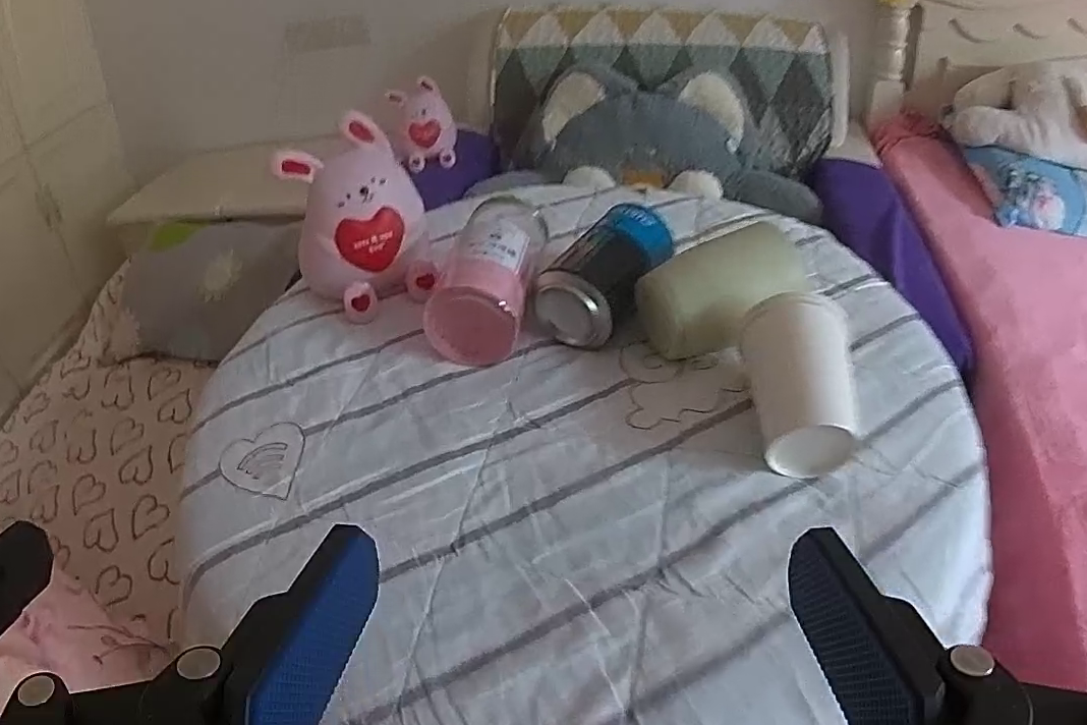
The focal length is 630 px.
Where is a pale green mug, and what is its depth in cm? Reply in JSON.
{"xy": [721, 286], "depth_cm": 39.1}
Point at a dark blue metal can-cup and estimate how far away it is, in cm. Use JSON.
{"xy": [609, 271], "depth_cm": 42.1}
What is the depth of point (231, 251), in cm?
112.7
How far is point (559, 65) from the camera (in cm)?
110.5
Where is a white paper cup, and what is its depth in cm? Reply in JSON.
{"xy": [802, 378], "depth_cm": 32.9}
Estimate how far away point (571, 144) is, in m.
1.052
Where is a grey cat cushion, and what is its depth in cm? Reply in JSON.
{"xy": [654, 133], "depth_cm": 100.5}
